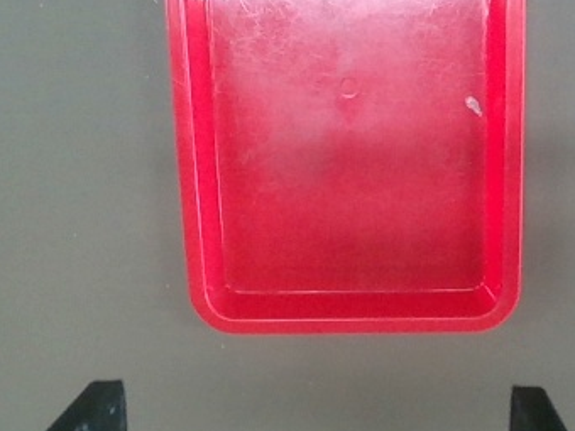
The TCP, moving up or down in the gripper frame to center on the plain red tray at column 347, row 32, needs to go 11.9 centimeters up.
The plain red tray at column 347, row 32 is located 38.2 centimeters from the end effector's fingertips.
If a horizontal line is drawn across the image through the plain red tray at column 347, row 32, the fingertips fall below it.
